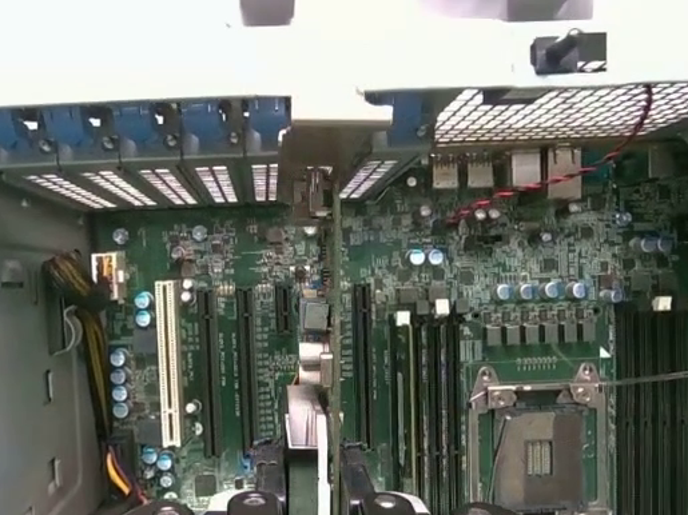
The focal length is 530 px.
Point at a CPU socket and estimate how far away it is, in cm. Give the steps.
Pixel: (545, 442)
Edge pixels: (468, 441), (606, 438)
Span in pixels = sqrt((606 - 468)**2 + (441 - 438)**2) = 138 px
Actual span ~ 7.8 cm
Distance from the camera = focal length * actual span / span in pixels = 530 * 7.8 / 138 = 30.0 cm
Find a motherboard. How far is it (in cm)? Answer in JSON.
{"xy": [478, 263], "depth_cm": 28.2}
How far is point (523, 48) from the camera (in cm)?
13.1
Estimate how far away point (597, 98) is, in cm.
18.3
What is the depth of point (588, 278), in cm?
28.3
